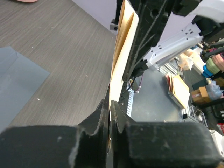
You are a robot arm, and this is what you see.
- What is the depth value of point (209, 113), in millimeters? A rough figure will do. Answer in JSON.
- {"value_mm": 3206}
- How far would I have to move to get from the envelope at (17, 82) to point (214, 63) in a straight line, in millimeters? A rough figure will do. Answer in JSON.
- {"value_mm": 4869}
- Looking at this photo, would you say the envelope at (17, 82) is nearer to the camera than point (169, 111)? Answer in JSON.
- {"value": true}
